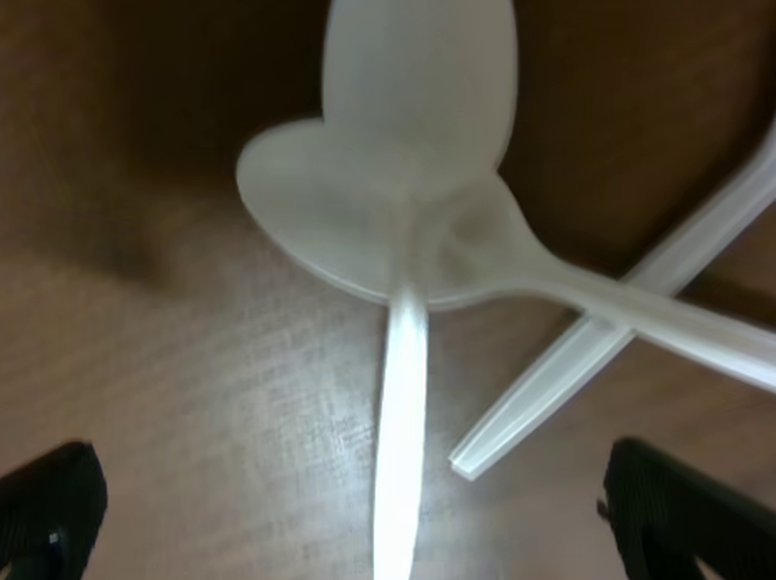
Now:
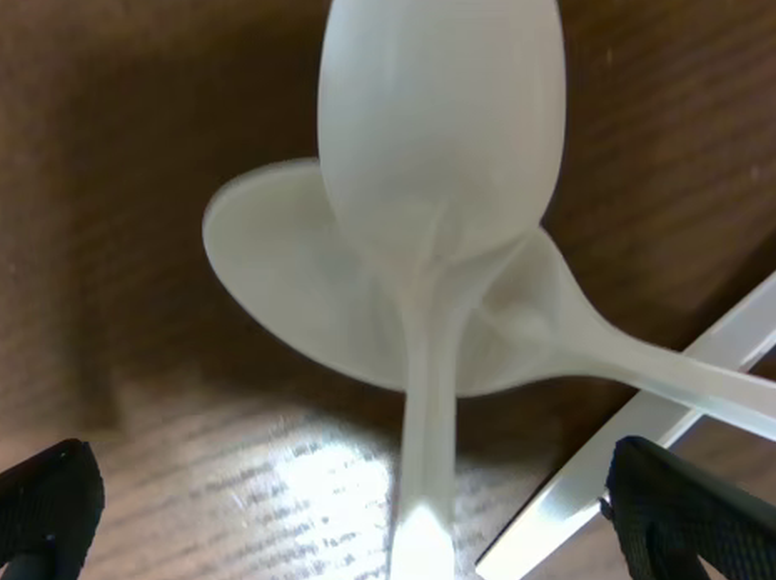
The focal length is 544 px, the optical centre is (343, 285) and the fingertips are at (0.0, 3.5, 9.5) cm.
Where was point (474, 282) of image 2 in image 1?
[443, 218]
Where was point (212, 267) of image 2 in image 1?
[243, 201]
